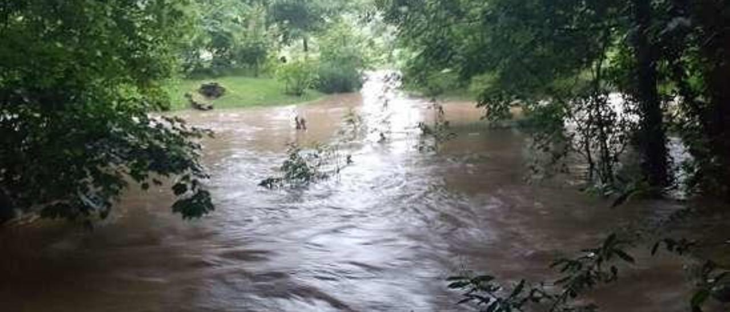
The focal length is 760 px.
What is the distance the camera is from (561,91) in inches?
395

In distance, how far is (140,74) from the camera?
822cm

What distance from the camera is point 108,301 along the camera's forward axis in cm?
643

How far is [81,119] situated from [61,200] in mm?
773

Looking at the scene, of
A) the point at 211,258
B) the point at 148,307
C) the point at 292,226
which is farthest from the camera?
the point at 292,226

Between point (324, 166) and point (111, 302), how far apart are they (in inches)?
294

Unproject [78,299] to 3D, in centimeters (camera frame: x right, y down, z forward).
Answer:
(-245, 123, 649)

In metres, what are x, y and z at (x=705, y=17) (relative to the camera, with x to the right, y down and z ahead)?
(1.54, -0.63, 3.45)

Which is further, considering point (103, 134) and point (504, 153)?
point (504, 153)

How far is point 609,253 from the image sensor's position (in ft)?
9.18

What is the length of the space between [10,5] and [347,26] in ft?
91.0

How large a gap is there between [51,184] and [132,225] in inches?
108

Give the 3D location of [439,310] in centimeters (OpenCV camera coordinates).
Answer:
(59, 121, 594)

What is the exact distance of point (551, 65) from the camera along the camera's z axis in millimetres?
9719

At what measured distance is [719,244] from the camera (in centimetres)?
686

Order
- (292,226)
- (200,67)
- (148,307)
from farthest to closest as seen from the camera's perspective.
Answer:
(200,67), (292,226), (148,307)

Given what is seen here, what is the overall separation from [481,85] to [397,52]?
6614 mm

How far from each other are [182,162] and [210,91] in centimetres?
2392

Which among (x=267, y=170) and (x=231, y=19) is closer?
(x=267, y=170)

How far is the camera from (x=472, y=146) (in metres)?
15.6

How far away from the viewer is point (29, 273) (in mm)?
7344

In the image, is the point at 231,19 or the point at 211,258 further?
the point at 231,19

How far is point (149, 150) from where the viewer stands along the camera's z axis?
7.01 meters
